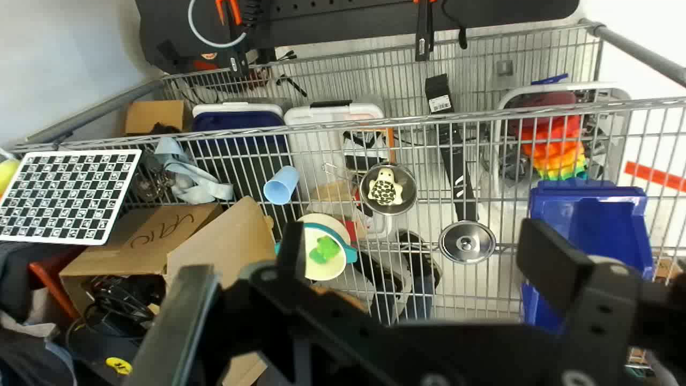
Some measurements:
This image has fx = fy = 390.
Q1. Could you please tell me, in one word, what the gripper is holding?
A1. Nothing

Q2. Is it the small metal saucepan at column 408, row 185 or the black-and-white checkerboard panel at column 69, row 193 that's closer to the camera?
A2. The small metal saucepan.

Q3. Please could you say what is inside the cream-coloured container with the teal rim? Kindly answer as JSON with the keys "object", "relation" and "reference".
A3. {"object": "green object", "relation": "in", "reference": "cream-coloured container with teal rim"}

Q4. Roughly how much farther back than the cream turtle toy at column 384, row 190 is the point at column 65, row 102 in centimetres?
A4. 44.9 centimeters.

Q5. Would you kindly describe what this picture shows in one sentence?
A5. A dark gripper is held over a wire mesh basket or rack with a few household and toy-like items in it, surrounded by cardboard boxes, plastic bins and a black-and-white patterned board.

